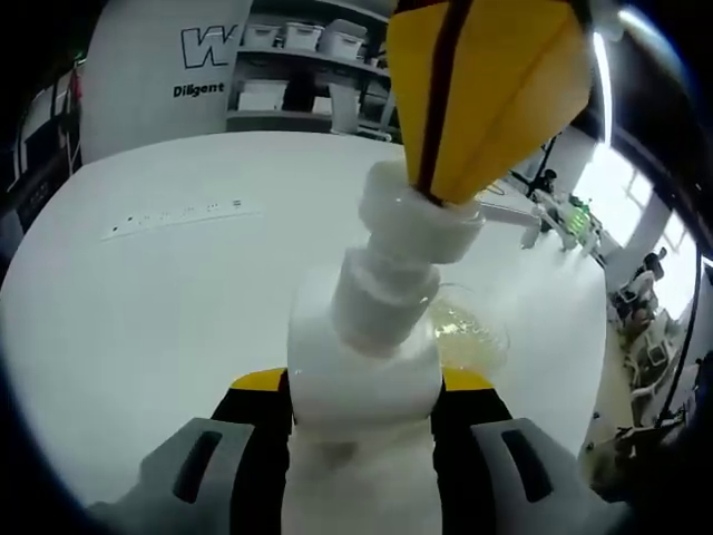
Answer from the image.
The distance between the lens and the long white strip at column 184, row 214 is 0.289 metres.
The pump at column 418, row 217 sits 0.050 metres from the camera.
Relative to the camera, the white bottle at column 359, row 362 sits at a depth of 0.076 metres.
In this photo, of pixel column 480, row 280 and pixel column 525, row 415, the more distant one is pixel column 480, row 280.
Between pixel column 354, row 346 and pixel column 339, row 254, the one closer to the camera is pixel column 354, row 346.
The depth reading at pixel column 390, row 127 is 2.279 metres.
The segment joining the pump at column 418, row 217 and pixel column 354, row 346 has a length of 0.048 metres.
